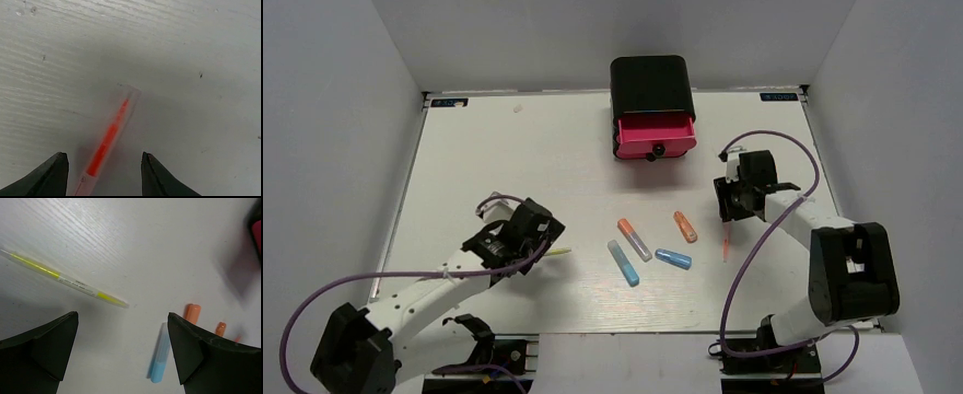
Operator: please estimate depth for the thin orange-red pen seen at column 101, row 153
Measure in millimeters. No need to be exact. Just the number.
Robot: 171
